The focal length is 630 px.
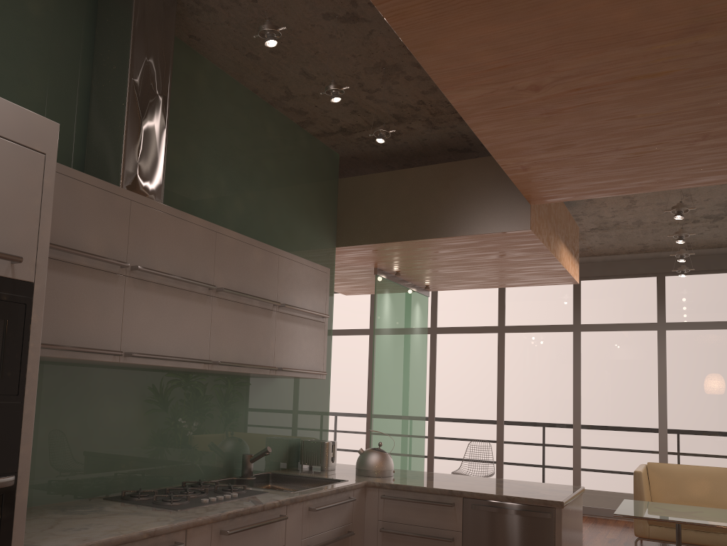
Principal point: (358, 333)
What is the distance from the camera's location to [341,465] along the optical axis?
4.79 meters

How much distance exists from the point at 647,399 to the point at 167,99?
273 inches

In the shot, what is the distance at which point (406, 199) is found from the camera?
4830mm

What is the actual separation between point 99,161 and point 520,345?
683 centimetres

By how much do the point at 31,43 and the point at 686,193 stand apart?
17.7 ft

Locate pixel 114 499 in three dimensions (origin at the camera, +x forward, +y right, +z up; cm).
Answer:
(294, -115, -78)

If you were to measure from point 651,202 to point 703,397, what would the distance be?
290 centimetres

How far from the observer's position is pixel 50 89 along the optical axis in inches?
111

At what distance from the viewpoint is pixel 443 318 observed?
9.28m

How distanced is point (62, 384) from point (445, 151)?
11.2 ft

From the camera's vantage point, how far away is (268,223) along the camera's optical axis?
14.0 ft

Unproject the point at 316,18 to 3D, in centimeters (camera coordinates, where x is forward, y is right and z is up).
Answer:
(330, -22, 166)

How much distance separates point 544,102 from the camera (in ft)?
9.44

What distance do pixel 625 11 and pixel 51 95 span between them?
2.40 metres

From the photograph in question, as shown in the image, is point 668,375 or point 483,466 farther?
point 483,466

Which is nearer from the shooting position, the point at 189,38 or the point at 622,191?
the point at 189,38

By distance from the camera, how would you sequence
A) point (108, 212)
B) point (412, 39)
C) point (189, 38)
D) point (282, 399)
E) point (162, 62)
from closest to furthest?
point (412, 39)
point (108, 212)
point (162, 62)
point (189, 38)
point (282, 399)

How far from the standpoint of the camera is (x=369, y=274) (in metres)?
6.16

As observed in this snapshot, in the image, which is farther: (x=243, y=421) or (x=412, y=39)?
(x=243, y=421)

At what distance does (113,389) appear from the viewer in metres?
3.10

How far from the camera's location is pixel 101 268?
2.58 meters

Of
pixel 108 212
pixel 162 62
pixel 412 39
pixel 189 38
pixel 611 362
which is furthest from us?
pixel 611 362

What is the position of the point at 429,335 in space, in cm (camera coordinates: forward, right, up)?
(935, 106, -3)
